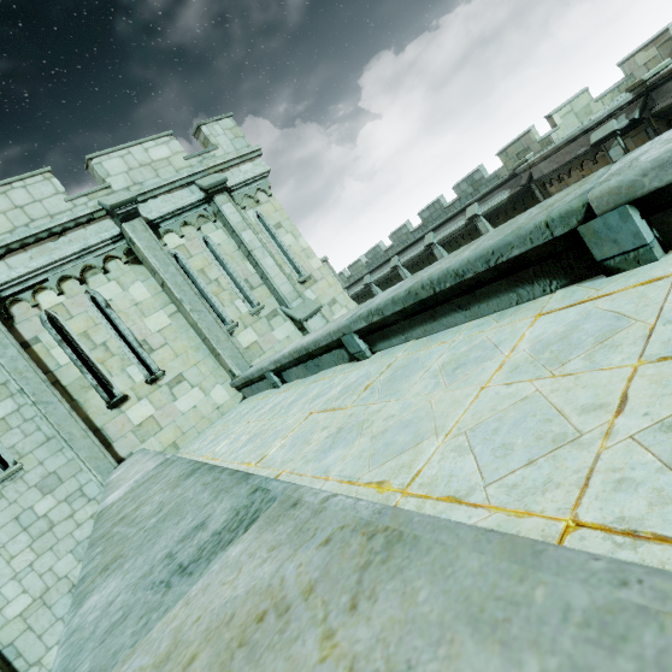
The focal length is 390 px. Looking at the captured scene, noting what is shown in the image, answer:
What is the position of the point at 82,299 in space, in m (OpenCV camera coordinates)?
(-5.93, -0.87, 9.00)

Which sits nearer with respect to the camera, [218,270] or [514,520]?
[514,520]

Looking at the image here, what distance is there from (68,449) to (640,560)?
9.29 metres

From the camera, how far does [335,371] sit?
5.66 meters

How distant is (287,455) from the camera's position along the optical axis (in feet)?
12.0

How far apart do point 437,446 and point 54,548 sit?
9.05 meters

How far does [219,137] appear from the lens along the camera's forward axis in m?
11.5

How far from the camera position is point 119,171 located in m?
9.85

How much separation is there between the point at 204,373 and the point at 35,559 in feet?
15.8

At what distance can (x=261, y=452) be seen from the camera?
4.25 m

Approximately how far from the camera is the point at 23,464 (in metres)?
7.81

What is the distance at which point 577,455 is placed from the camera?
4.68 ft

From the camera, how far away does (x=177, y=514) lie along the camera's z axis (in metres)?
1.77

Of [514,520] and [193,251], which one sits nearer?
[514,520]

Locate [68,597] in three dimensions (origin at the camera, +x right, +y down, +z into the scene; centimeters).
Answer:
(-523, 510, 754)

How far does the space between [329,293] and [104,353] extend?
21.1ft

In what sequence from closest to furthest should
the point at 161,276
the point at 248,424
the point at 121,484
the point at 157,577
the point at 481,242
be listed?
the point at 157,577 → the point at 481,242 → the point at 121,484 → the point at 248,424 → the point at 161,276

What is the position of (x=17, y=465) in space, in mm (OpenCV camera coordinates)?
(-6338, 2570, 7678)

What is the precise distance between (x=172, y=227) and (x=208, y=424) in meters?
5.34

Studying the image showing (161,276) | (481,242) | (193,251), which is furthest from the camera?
(193,251)

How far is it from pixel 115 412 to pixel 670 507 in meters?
9.85

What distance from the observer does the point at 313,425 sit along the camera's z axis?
13.1ft

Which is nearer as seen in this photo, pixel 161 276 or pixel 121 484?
pixel 121 484
